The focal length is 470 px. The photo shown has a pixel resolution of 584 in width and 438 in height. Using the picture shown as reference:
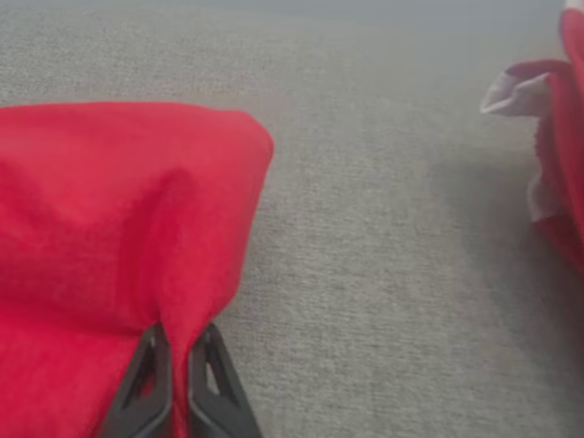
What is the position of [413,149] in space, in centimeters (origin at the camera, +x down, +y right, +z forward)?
(-2.8, 4.8, 21.8)

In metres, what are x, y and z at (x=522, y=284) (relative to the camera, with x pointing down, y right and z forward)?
(0.022, 0.072, 0.170)

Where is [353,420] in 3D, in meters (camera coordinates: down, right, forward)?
(0.051, 0.016, 0.119)

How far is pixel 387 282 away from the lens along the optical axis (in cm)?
15.7

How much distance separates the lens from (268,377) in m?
0.12

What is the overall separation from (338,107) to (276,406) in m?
0.15

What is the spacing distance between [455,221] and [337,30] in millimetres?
175

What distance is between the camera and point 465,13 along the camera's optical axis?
61.6 cm

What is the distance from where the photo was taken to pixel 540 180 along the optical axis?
185mm

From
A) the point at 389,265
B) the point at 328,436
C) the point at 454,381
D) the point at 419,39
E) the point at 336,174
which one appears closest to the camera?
the point at 328,436

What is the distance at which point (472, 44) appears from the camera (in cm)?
32.7

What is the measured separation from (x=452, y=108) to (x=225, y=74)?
10.8cm

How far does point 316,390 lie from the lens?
0.402ft

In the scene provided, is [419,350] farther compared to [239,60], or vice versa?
[239,60]

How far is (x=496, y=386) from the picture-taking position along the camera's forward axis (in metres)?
0.14

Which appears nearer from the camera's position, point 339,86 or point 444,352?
point 444,352

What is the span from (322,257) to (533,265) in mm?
72

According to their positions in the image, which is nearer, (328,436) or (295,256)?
(328,436)

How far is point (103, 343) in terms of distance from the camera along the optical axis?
0.330 feet

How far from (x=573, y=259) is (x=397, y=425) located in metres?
0.09

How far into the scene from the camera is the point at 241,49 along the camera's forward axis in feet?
0.89

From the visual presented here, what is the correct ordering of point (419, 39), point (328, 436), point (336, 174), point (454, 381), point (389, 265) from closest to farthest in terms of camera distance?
point (328, 436)
point (454, 381)
point (389, 265)
point (336, 174)
point (419, 39)

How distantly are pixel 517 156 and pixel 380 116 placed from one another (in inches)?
2.30
